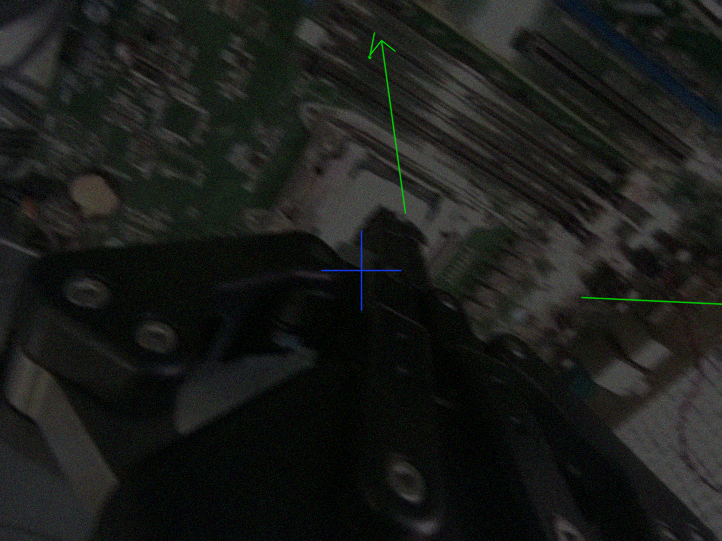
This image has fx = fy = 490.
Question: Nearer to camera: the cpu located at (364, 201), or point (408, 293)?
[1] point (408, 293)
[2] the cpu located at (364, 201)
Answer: [1]

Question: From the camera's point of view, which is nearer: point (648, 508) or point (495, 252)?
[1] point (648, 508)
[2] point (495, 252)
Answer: [1]

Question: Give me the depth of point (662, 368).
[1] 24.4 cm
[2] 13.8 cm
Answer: [1]

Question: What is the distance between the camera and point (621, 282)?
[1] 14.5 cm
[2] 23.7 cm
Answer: [2]

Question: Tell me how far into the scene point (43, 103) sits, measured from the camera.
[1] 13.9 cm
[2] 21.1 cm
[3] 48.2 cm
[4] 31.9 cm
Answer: [2]

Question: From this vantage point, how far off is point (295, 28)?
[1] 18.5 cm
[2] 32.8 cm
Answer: [1]

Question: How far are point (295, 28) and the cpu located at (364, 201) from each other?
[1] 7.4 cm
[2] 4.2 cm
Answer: [1]

